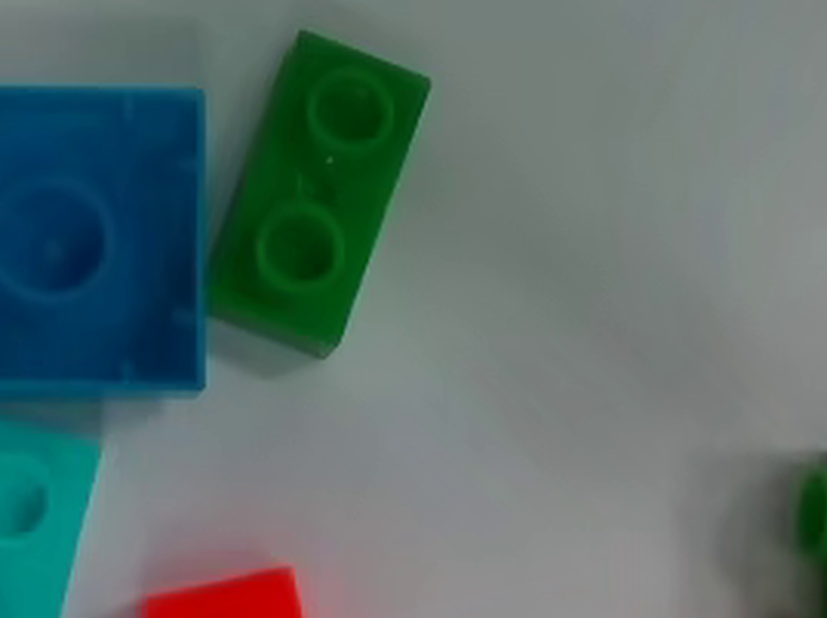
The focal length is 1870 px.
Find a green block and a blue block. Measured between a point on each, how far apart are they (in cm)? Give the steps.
Green block: at (302, 225), depth: about 19.3 cm
Blue block: at (50, 204), depth: about 19.2 cm
Gap across the image: about 2.6 cm
Depth gap = 19.3 - 19.2 = 0.1 cm
Straight-line distance = sqrt(gap across the image^2 + depth gap^2) = sqrt(2.6^2 + 0.1^2) = 2.6 cm
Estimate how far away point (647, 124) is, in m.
0.207
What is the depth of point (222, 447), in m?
0.196
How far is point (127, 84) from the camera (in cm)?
20.4
